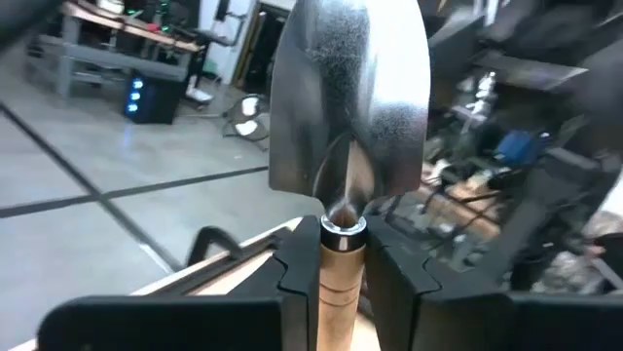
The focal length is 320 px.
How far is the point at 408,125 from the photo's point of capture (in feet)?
0.317

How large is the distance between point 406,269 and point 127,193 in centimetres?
293.6

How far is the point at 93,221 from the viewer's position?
2151 mm

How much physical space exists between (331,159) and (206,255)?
2.077ft

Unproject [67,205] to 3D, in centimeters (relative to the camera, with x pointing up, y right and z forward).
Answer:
(-18.6, -171.3, 216.8)

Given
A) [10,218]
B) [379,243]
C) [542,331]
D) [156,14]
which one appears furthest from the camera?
[156,14]

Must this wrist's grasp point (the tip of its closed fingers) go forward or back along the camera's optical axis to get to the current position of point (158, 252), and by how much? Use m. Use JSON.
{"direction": "forward", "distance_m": 2.038}

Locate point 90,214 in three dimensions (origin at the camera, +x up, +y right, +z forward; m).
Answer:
(-0.250, -1.581, 2.203)

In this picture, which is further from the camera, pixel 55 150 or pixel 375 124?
pixel 55 150

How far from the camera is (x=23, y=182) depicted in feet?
7.046

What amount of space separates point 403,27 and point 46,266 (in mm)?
2254

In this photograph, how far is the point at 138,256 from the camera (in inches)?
81.06

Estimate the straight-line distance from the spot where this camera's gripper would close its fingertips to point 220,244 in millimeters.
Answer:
576

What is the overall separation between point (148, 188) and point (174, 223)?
1.743ft

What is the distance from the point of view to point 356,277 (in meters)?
0.100

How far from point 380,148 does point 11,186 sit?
281.9cm

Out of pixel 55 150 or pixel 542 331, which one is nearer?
pixel 542 331

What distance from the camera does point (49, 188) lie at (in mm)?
2195

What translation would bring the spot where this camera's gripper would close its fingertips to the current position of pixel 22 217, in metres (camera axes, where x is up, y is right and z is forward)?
(-0.222, -1.791, 1.798)

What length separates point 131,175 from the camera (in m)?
2.811

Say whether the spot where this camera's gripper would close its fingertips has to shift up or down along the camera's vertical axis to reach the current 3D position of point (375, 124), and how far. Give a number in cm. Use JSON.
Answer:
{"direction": "up", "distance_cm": 3.6}

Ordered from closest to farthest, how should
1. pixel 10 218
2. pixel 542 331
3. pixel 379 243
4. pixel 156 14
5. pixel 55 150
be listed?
pixel 542 331 → pixel 379 243 → pixel 10 218 → pixel 55 150 → pixel 156 14

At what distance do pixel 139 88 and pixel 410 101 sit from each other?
4.127 meters

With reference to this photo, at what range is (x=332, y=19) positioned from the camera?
8.9cm

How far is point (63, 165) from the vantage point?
2.515m

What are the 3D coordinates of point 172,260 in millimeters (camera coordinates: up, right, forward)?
(-552, -950, 2109)
